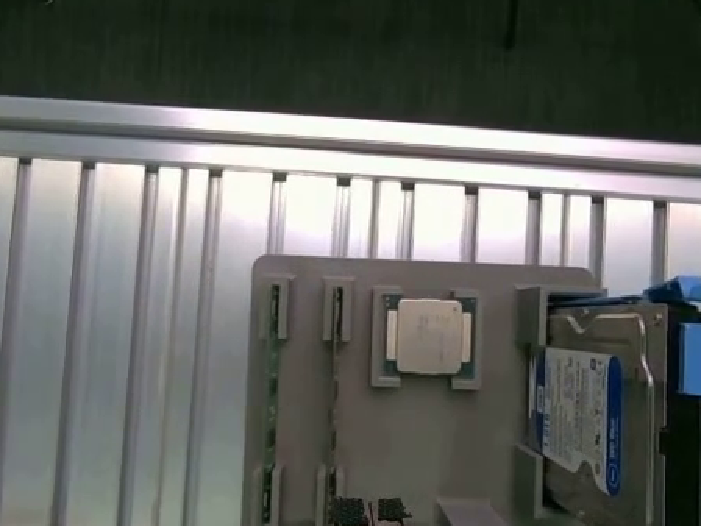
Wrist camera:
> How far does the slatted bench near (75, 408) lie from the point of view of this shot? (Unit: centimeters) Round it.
37
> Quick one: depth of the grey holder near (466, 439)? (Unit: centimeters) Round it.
36
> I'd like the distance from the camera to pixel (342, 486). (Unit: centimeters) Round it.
36
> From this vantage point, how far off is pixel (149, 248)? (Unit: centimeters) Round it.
38
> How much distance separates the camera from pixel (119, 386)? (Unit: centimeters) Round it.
37
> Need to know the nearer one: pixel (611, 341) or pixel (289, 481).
pixel (611, 341)
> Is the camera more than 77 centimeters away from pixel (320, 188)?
No.
